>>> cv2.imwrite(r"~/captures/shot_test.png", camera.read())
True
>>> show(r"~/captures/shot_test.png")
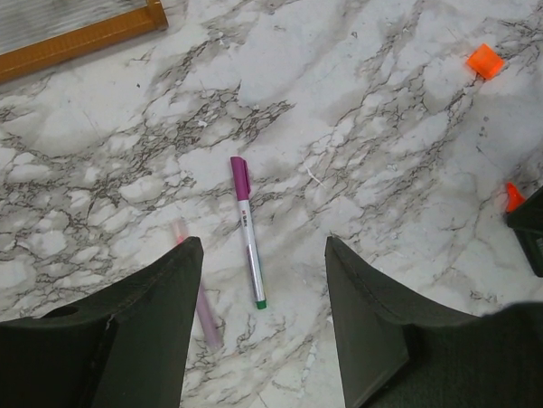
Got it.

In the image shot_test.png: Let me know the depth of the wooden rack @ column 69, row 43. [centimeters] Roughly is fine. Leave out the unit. 31
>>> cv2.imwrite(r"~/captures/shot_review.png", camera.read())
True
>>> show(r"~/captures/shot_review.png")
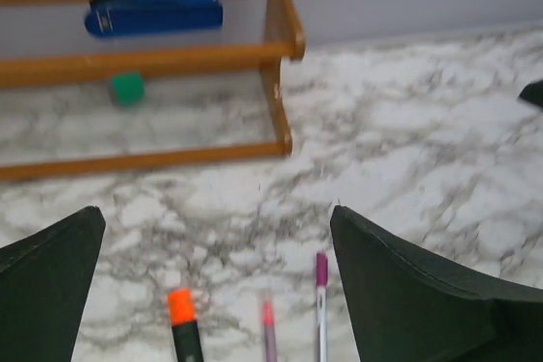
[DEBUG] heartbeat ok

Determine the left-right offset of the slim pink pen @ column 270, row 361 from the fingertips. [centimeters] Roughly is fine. right: 4
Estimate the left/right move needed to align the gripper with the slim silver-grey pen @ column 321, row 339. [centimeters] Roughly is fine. right: 10
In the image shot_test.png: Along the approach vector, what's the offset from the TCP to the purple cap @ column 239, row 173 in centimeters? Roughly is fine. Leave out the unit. 15
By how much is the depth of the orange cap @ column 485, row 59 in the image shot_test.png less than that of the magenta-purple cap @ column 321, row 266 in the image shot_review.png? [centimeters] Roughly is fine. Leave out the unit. 8
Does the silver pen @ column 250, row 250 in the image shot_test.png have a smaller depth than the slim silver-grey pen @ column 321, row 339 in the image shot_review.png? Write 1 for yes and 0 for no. 1
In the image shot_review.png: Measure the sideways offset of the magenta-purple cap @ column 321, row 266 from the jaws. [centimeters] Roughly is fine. right: 11
